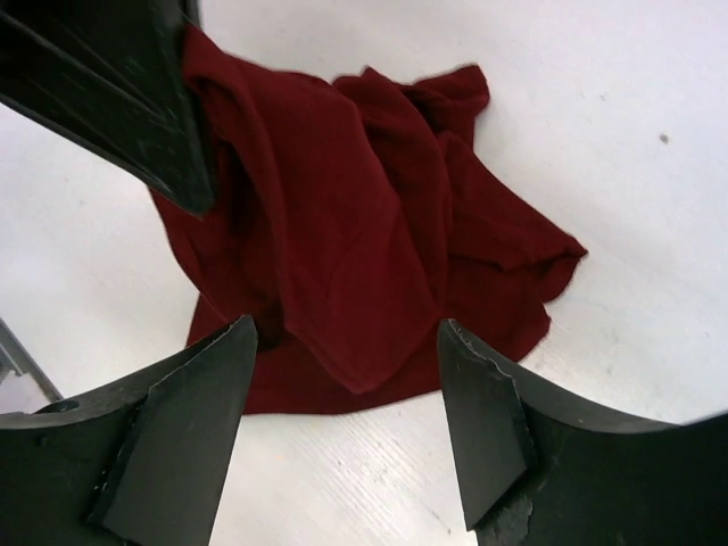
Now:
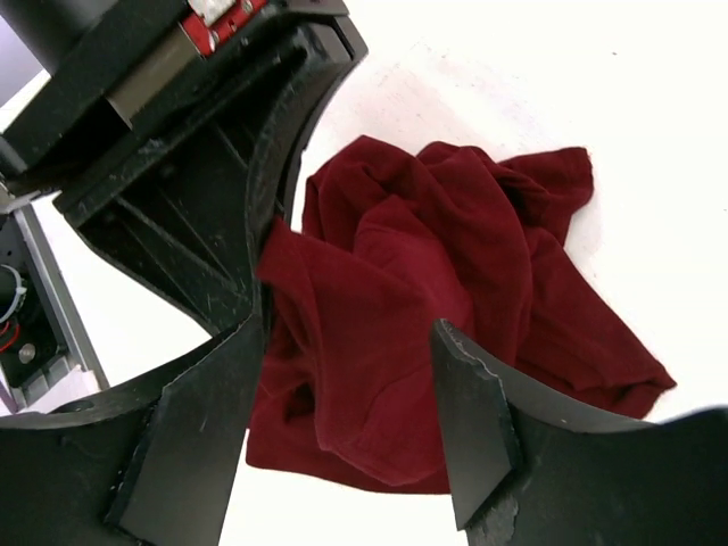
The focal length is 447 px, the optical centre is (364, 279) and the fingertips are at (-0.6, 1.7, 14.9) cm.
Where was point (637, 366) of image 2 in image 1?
[552, 241]
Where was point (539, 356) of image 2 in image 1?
[467, 247]
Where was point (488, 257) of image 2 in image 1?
[407, 163]
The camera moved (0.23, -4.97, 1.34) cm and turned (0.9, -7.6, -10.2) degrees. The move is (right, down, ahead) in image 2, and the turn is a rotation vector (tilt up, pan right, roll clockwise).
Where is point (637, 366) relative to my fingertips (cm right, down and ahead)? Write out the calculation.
In image 1: (552, 241)
Lens distortion: small
Without the rotation = (552, 241) rotated by (-0.9, 7.6, 10.2) degrees = (629, 287)
Disparity in y = 287 − 366 = -79 px
Pixels from centre = 287 − 279 = 8 px
Depth = (focal length × move down − pixels from centre × move ahead) / disparity = (447 × (-4.97) − 8 × 1.34) / (-79) = (-2221.59 − 10.72) / (-79) = -2232.31 / (-79) = 28.3 cm
Right of the camera ≈ 17.6 cm
Down from the camera ≈ 5.6 cm
Offset = (right, down, depth) − fingertips = (17.6, 5.6, 28.3) − (-0.6, 1.7, 14.9) = (18.2, 3.9, 13.4) cm
Would closing now pinch that exact spot? no
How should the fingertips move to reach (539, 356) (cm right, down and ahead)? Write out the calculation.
In image 1: (467, 247)
Lens distortion: small
Without the rotation = (467, 247) rotated by (-0.9, 7.6, 10.2) degrees = (535, 278)
Disparity in y = 278 − 356 = -78 px
Pixels from centre = 278 − 279 = -1 px
Depth = (focal length × move down − pixels from centre × move ahead) / disparity = (447 × (-4.97) − (-1) × 1.34) / (-78) = (-2221.59 − (-1.34)) / (-78) = -2220.25 / (-78) = 28.5 cm
Right of the camera = (x − centre x) × depth / focal length = (539 − 364) × 28.5 / 447 = 11.2 cm
Down from the camera = (y − centre y) × depth / focal length = (356 − 279) × 28.5 / 447 = 4.9 cm
Offset = (right, down, depth) − fingertips = (11.2, 4.9, 28.5) − (-0.6, 1.7, 14.9) = (11.8, 3.2, 13.6) cm
Would closing now pinch that exact spot? no
